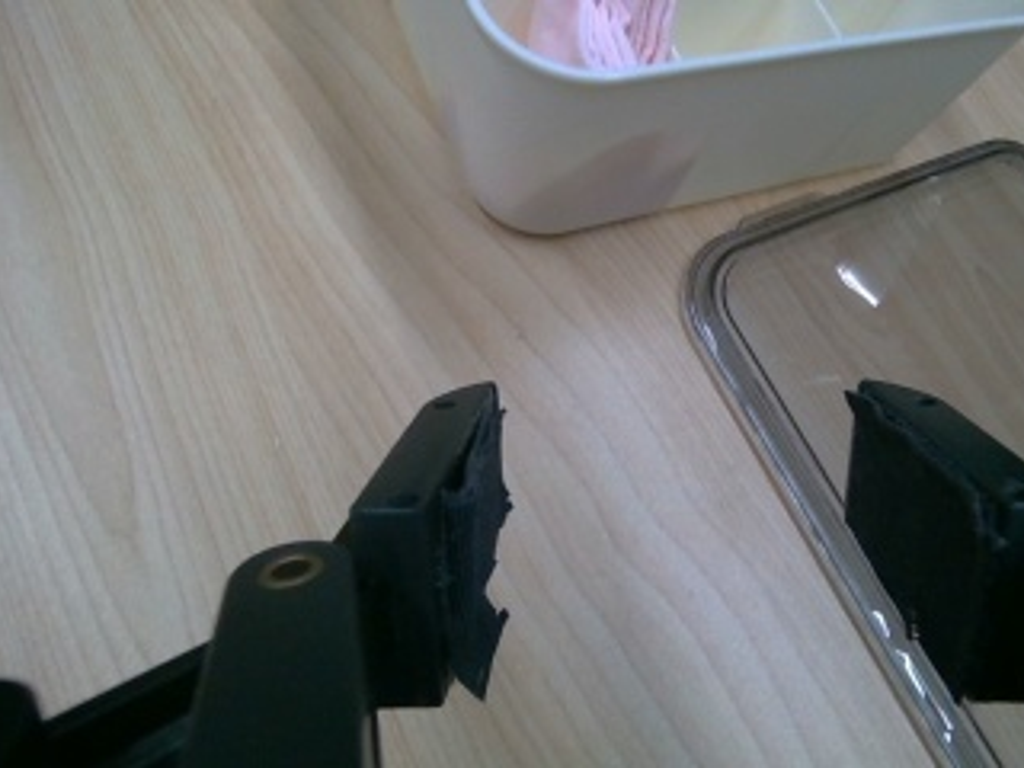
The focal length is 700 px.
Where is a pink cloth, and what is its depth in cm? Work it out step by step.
Location: (590, 33)
Opposite edges: (529, 35), (670, 35)
Apparent span = 670 - 529 = 141 px
Actual span ≈ 4.2 cm
Distance from the camera = focal length * actual span / apparent span = 700 * 4.2 / 141 = 20.9 cm
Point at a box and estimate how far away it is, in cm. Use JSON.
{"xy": [804, 84], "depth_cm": 19.5}
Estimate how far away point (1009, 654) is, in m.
0.07
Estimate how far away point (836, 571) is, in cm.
21.3
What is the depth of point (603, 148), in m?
0.19
